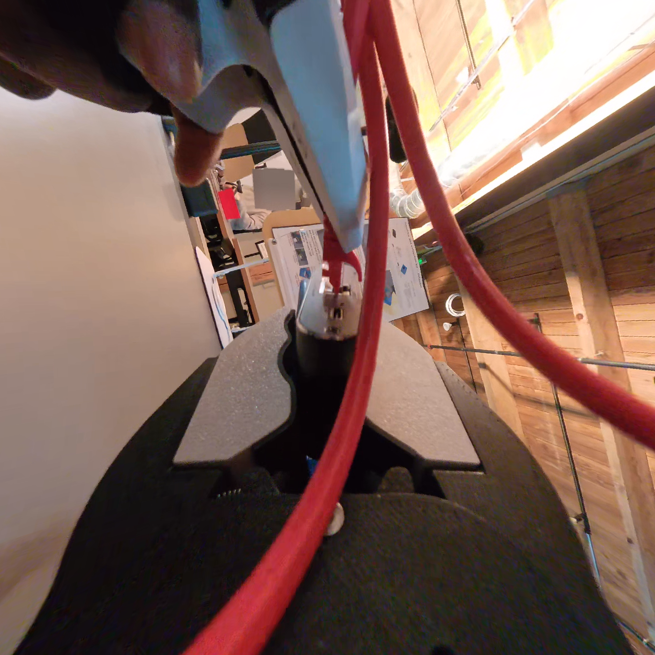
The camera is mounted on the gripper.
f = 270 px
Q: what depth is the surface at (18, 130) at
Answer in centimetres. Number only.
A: 15.6
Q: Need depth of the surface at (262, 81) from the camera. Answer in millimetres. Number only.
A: 83
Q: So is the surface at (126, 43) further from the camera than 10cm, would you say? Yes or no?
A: no
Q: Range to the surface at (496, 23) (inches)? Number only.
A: 81.9
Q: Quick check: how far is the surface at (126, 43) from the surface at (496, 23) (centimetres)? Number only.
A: 330.0
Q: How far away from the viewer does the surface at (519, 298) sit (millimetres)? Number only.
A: 3031
